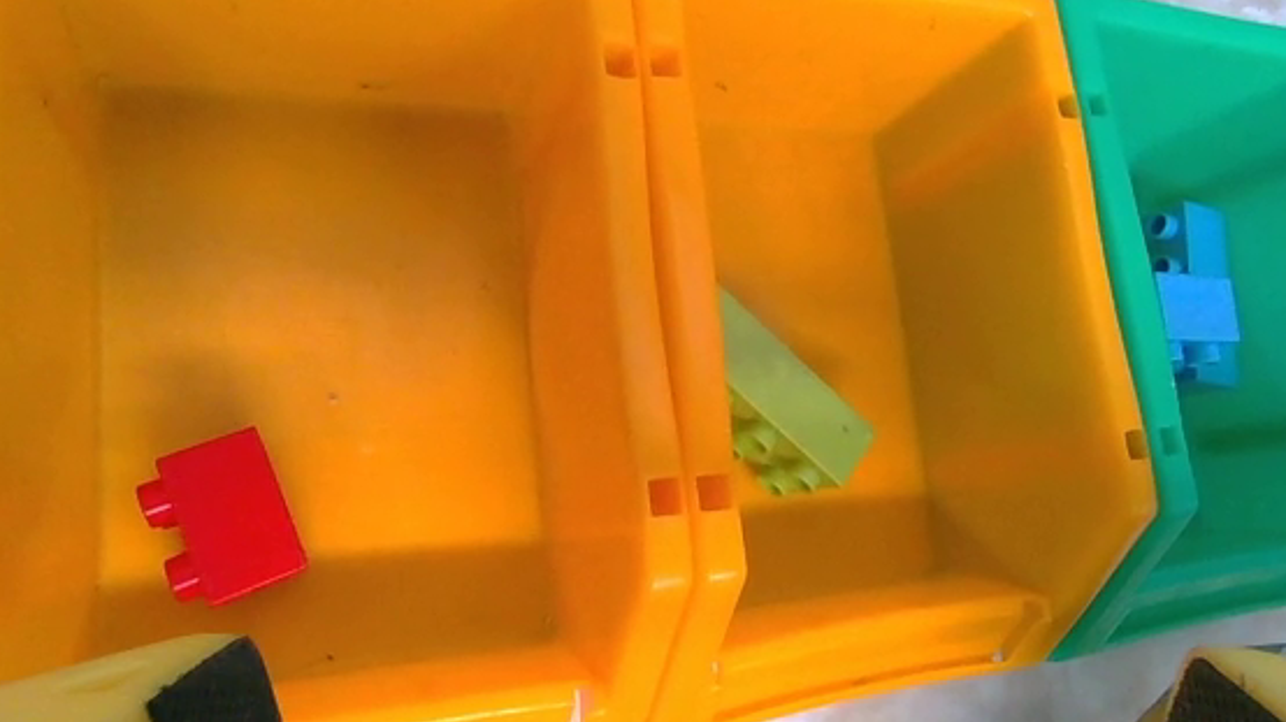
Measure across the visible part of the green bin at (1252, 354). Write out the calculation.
Real size ≈ 18.3 cm
Opposite edges: (1249, 612), (1257, 24)
Size in the image = sqrt((1257 - 1249)^2 + (612 - 24)^2) = 588 px
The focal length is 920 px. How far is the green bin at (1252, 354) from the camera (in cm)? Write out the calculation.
Distance from the camera = focal length * real size / size in the image = 920 * 18.3 / 588 = 28.6 cm
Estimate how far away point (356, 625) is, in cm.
21.6
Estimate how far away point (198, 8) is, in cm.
18.9
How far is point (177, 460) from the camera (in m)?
0.183
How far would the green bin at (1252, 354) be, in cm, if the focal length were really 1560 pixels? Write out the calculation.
Distance from the camera = focal length * real size / size in the image = 1560 * 18.3 / 588 = 48.6 cm
